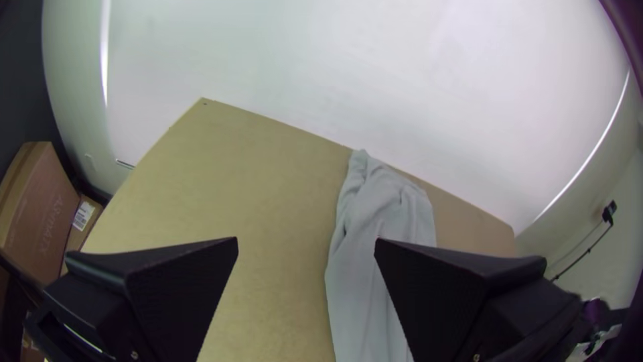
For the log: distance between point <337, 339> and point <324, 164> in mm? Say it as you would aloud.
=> Three hundred forty-two millimetres
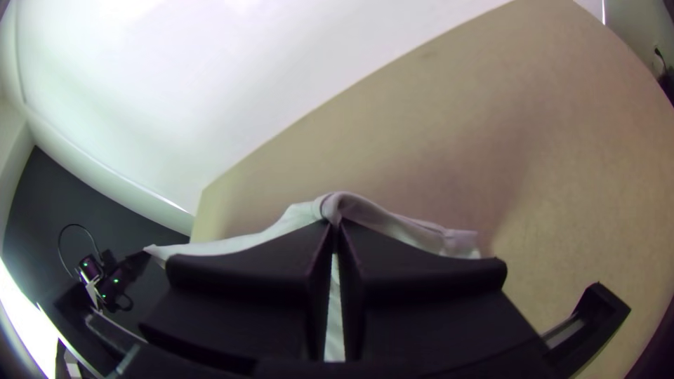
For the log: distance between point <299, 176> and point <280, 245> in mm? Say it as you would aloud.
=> Three hundred seventy-seven millimetres
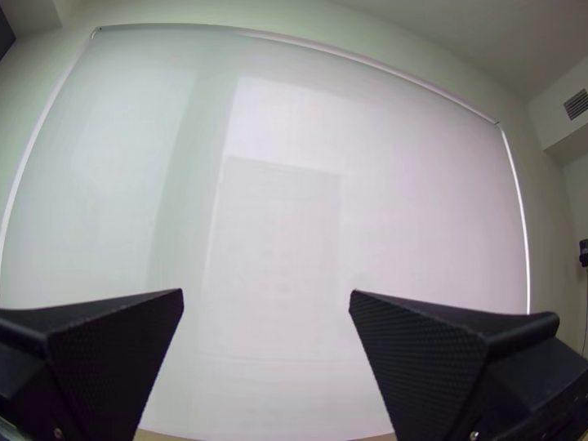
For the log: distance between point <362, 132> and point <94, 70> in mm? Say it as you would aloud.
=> Nine hundred twenty-four millimetres
